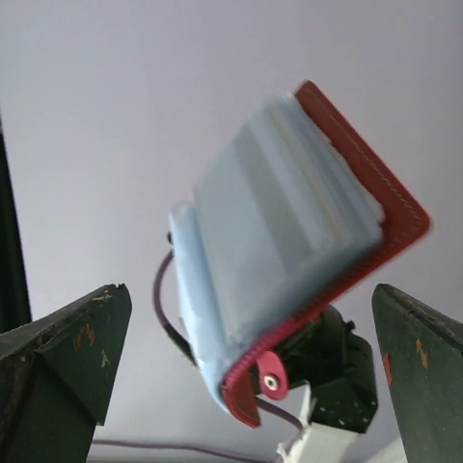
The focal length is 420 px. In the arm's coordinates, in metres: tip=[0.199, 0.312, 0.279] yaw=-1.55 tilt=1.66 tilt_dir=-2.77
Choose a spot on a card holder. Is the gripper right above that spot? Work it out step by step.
Card holder: at (407, 224)
Where the gripper would land: (247, 291)
Offset right in the picture ≈ -0.010 m, after correcting for the viewing angle (in raw pixels, the point is right of the landing spot)
Offset up in the picture ≈ -0.016 m, after correcting for the viewing angle (in raw pixels, the point is above the landing spot)
Picture right, in the arm's axes = (cos(yaw), sin(yaw)) = (cos(-1.55), sin(-1.55)) = (0.021, -1.000)
Picture up, in the arm's axes = (-sin(yaw), cos(yaw)) = (1.000, 0.021)
Move = offset right · picture right + offset up · picture up = -0.010 · (0.021, -1.000) + (-0.016) · (1.000, 0.021) = (-0.016, 0.010) m
New position = tip + move = (0.199, 0.312) + (-0.016, 0.010) = (0.183, 0.322) m
Length of the move = √((-0.016)² + 0.010²) = 0.019 m
Lined up (within 0.02 m)? 0.019 < 0.02, so yes
